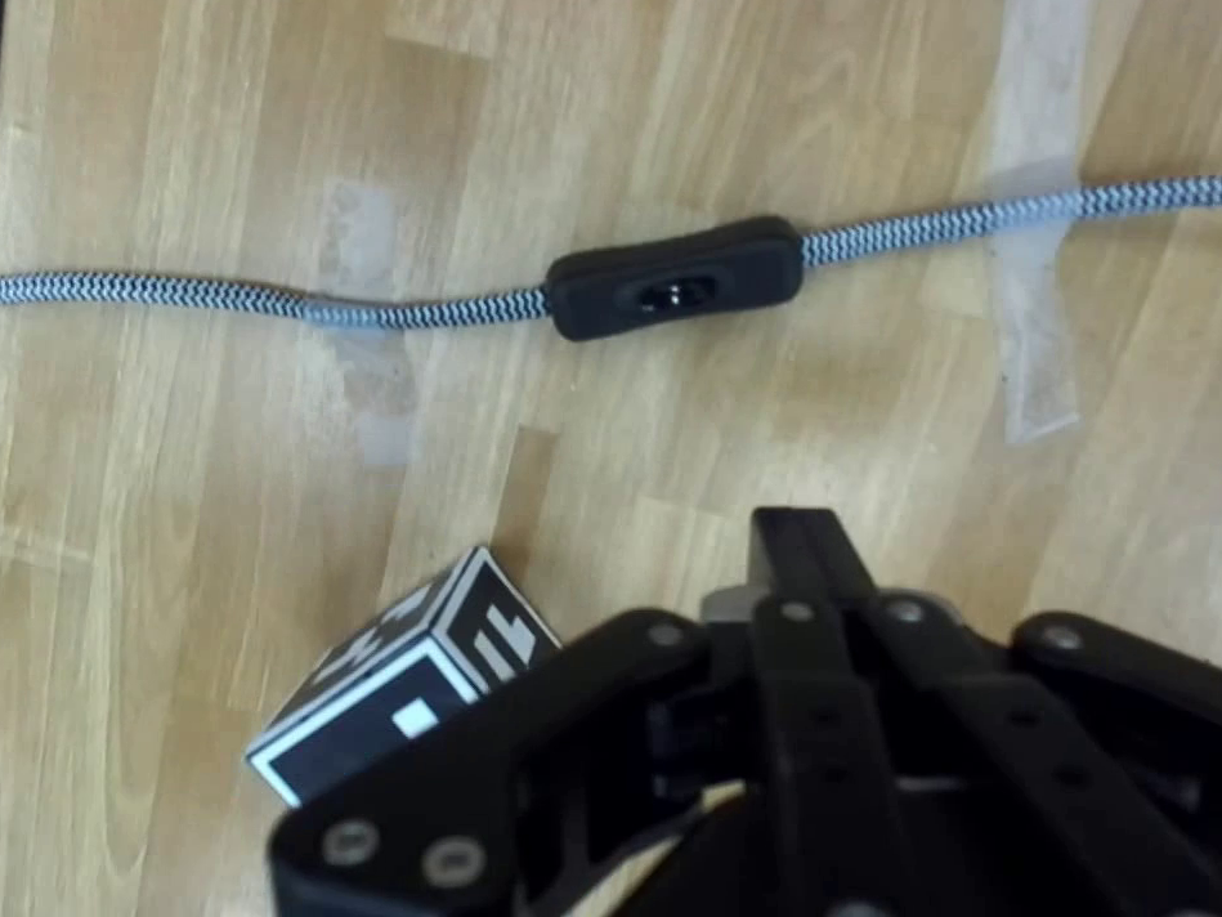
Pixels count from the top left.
> what is distance of the black inline switch to the camera
Answer in mm.
203mm.
> Tell me how wide the black inline switch is. Answer in mm.
18mm.
> The black inline switch length? Answer in mm.
56mm.
